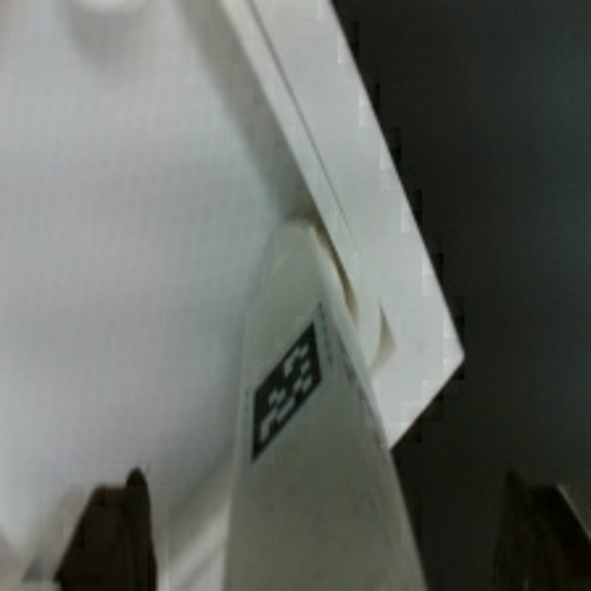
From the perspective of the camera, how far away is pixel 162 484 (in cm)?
19.9

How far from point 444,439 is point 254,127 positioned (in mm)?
126

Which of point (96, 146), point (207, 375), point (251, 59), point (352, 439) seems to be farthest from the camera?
point (207, 375)

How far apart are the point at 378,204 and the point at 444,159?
0.146 ft

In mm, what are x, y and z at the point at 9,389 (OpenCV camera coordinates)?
(-129, 24, 185)

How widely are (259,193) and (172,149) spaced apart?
36 millimetres

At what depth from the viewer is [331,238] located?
15.8 centimetres

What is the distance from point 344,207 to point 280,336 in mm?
44

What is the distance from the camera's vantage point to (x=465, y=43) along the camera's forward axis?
171 mm

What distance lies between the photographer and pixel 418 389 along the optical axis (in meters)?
0.17

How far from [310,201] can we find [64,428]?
12.6 cm

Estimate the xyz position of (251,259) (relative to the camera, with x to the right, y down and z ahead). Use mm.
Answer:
(-21, -8, 181)

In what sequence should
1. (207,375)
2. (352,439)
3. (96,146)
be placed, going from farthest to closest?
(207,375) > (96,146) > (352,439)

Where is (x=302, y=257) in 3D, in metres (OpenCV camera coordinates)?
(0.001, -0.007, 0.149)

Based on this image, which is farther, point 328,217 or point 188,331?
point 188,331

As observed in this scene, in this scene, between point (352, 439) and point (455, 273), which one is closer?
point (352, 439)

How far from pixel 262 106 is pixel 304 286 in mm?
56

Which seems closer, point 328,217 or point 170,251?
point 328,217

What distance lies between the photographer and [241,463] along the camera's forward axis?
103mm

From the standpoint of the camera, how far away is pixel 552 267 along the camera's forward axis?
0.632ft

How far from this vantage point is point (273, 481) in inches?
3.61

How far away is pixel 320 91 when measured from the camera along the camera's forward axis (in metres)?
0.14

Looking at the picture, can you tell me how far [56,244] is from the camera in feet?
0.57
